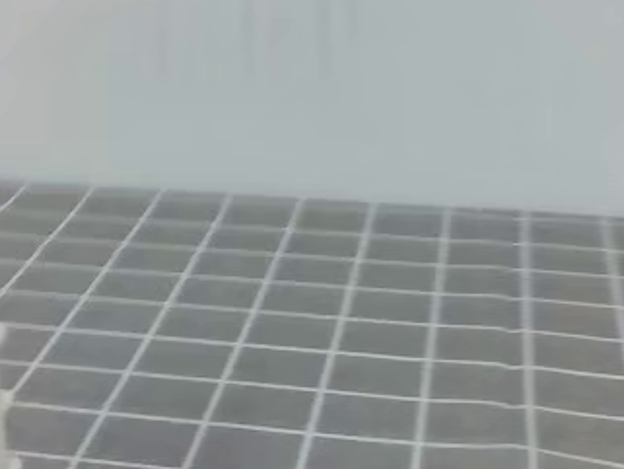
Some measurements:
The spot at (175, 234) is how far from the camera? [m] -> 0.726
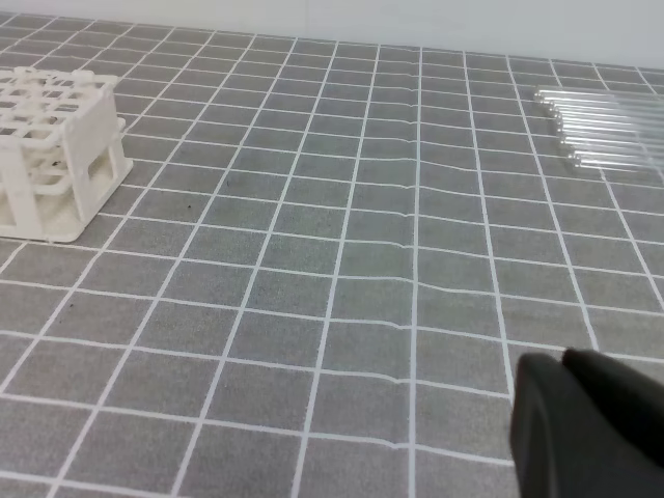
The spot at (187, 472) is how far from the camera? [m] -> 0.259
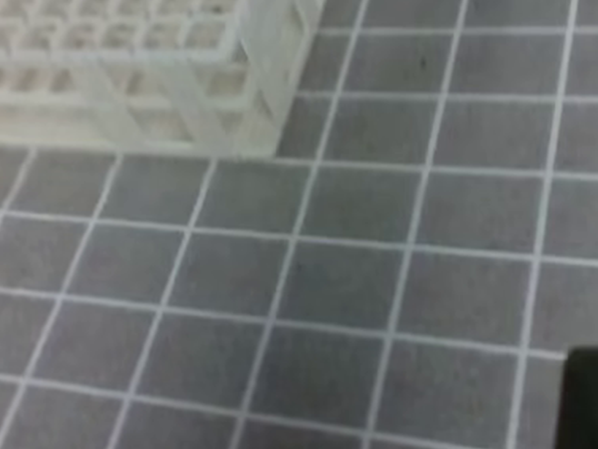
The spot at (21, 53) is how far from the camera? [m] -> 0.393
